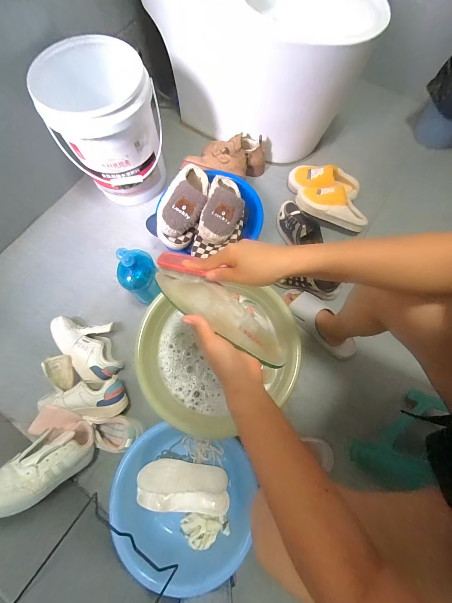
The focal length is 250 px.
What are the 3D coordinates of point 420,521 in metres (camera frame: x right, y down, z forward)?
(0.278, 0.315, 0.358)

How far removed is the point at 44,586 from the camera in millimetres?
409

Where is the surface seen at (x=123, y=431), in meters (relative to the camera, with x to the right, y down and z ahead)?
(-0.281, 0.356, 0.686)

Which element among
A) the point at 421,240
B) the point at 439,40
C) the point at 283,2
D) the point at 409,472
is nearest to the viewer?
the point at 421,240

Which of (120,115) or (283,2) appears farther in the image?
(283,2)

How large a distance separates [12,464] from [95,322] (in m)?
0.39

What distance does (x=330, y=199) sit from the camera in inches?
32.85

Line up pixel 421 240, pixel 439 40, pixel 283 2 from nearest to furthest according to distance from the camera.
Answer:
1. pixel 421 240
2. pixel 283 2
3. pixel 439 40

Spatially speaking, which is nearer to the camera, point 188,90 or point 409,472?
point 409,472

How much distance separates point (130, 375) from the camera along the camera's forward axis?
76.4 cm

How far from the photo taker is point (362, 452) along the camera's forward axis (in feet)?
2.14

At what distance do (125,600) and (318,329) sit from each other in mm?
722

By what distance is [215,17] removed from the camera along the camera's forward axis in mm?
682

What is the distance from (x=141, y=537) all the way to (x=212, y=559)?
0.16 meters

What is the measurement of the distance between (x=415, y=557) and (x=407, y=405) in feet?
1.42

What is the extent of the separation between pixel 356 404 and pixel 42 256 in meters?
1.11

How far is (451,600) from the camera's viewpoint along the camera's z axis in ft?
0.93

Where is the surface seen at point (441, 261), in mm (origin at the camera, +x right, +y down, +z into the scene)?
(246, -46, 286)

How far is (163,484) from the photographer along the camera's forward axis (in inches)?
24.86

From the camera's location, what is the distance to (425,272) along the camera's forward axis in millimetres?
296

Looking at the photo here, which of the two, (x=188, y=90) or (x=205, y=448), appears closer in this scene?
(x=205, y=448)

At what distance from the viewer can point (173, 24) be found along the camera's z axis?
2.408ft

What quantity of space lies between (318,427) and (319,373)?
0.14m
